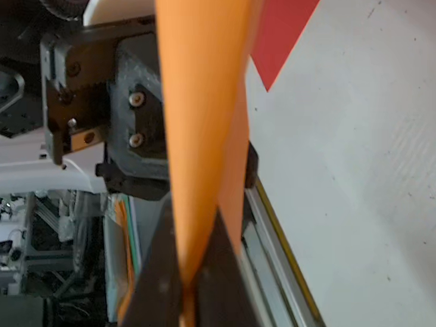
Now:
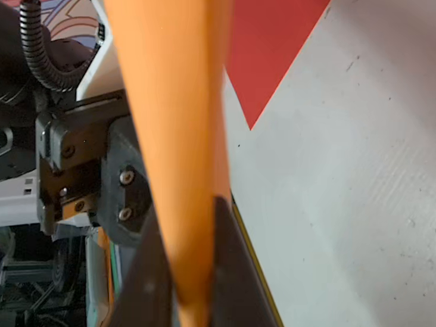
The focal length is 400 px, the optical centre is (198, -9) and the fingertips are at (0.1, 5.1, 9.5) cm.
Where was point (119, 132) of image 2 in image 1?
[127, 49]
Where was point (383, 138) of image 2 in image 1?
[409, 80]
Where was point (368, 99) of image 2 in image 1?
[393, 42]
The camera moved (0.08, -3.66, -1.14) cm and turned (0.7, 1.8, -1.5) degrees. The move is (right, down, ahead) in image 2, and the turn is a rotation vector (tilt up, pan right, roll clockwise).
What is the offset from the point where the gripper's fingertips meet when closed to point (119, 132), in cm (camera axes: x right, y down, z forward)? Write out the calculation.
Match in image 1: (127, 49)
Lens distortion: small, but non-square pixels can throw off triangulation
Depth ≈ 20.9 cm
Right of the camera ≈ -4.1 cm
Down from the camera ≈ 6.8 cm
Offset = (right, down, depth) − fingertips = (-4.1, 6.8, 20.9) − (0.1, 5.1, 9.5) = (-4.2, 1.7, 11.4) cm
Would closing now pinch that exact spot? no
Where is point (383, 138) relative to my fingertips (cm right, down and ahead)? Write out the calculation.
Match in image 1: (409, 80)
Lens distortion: small, but non-square pixels can throw off triangulation
Depth ≈ 30.3 cm
Right of the camera ≈ 14.1 cm
Down from the camera ≈ 10.4 cm
Offset = (right, down, depth) − fingertips = (14.1, 10.4, 30.3) − (0.1, 5.1, 9.5) = (14.0, 5.3, 20.8) cm
Would closing now pinch that exact spot? no
